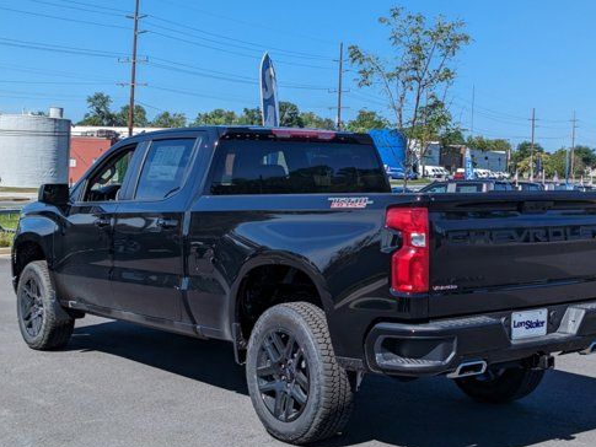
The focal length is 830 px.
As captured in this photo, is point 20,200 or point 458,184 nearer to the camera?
point 458,184

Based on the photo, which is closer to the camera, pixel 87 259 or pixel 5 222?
pixel 87 259

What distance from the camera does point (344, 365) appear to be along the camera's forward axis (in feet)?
16.1

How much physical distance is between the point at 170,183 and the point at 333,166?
1.31 m

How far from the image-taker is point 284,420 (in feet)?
17.3

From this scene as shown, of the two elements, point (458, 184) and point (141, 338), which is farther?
point (458, 184)

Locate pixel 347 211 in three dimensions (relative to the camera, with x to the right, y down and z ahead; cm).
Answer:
(29, -7, 489)

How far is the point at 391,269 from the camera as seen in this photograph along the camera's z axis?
181 inches

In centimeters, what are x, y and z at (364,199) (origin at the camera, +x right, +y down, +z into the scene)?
(38, -14, 482)

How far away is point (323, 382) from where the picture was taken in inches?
194

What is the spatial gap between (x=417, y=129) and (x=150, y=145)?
14.6 metres

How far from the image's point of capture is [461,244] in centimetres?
469

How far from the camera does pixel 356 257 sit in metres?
4.78

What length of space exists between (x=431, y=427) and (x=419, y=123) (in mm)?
15744

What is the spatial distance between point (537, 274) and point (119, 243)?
3.38 m

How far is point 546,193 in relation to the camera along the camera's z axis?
5186 mm

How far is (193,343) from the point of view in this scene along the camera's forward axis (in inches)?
340

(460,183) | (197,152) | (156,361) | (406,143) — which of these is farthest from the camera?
(406,143)

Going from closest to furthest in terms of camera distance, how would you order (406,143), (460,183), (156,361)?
(156,361) → (460,183) → (406,143)

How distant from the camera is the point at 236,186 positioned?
20.4 feet

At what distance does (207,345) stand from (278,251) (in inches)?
138

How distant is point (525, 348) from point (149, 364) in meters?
3.90

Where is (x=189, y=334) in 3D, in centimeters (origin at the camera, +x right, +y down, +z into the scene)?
(-80, 82, 618)
